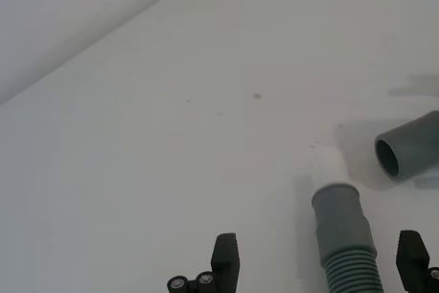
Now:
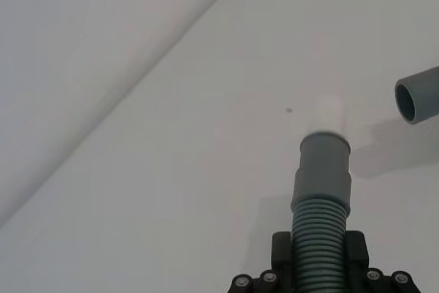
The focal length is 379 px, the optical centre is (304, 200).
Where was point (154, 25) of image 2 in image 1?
[143, 0]
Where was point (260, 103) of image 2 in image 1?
[238, 92]
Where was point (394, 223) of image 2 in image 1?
hidden
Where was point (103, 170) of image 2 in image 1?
[48, 138]
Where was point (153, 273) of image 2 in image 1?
[78, 258]
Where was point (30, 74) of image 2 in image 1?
out of view
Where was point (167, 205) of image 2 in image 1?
[112, 185]
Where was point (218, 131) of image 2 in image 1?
[186, 114]
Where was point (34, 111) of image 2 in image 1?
out of view
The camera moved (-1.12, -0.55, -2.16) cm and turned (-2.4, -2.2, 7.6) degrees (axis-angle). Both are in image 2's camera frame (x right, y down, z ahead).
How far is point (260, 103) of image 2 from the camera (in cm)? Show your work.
Match in image 1: (238, 92)
Lens distortion: small
Without the rotation = (238, 92) rotated by (2.4, 2.2, -7.6) degrees = (237, 84)
Parallax in x = 237 - 260 = -23 px
Pixels from centre = 237 - 304 = -67 px
Depth = (focal length * move right - pixels from centre * move ahead) / parallax = (379 * (-1.12) - (-67) * (-2.16)) / (-23) = (-424.48 - 144.72) / (-23) = -569.2 / (-23) = 24.7 cm
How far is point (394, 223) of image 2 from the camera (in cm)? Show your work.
Match in image 1: hidden, so can't triangulate
Depth by eye: about 19.8 cm
